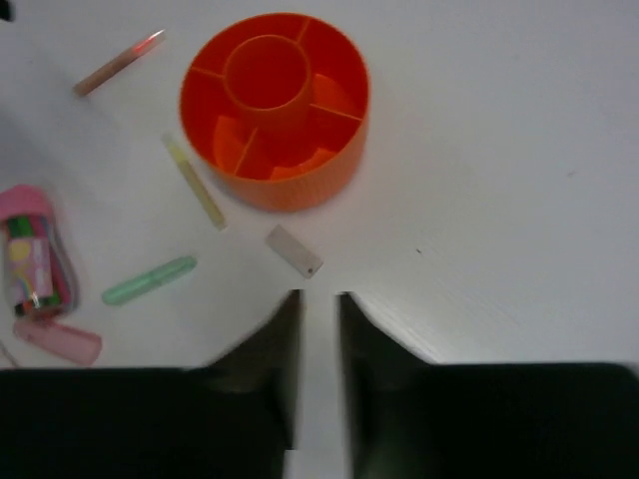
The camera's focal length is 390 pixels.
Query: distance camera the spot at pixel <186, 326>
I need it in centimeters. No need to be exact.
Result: 35 cm.
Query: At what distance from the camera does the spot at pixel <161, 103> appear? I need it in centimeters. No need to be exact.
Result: 41 cm.
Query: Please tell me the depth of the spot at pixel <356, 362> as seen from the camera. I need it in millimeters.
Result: 82 mm.
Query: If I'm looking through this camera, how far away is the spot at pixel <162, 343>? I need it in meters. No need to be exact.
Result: 0.35 m.
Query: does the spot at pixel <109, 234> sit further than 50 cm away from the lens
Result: No.
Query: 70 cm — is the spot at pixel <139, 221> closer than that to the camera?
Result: Yes.
